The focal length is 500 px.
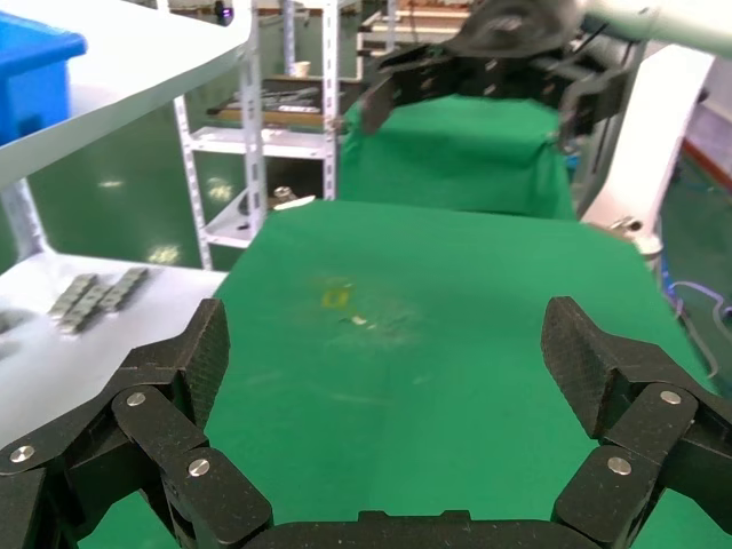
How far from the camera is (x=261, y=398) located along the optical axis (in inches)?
19.19

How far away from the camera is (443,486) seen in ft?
1.365

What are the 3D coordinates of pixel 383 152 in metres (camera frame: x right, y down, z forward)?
(0.047, -0.331, 1.364)

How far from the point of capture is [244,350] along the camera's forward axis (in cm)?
54.4

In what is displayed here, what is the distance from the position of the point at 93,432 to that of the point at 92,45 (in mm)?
594

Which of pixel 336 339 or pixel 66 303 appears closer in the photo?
pixel 336 339

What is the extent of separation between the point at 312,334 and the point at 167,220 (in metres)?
2.133

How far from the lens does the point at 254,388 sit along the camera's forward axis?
49.9cm

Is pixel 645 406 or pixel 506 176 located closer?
pixel 645 406

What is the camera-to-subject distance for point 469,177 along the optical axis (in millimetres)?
1372

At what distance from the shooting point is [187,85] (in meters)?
0.521

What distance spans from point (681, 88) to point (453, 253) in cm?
124.0

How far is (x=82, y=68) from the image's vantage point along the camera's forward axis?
1.661 ft

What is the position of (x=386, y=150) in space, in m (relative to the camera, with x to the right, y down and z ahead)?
(0.053, -0.337, 1.360)

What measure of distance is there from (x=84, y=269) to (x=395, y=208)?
54.7cm

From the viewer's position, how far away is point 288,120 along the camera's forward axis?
1.442m

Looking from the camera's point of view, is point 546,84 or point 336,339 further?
point 336,339

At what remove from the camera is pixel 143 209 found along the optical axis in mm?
2546

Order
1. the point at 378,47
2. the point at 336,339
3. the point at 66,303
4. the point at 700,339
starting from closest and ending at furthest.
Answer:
the point at 336,339 → the point at 66,303 → the point at 700,339 → the point at 378,47

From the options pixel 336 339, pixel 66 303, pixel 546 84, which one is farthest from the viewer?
pixel 66 303

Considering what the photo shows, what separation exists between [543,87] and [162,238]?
7.494 ft

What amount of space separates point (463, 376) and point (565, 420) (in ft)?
0.345

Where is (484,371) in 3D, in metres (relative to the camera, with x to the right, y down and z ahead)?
(0.127, 0.104, 0.539)
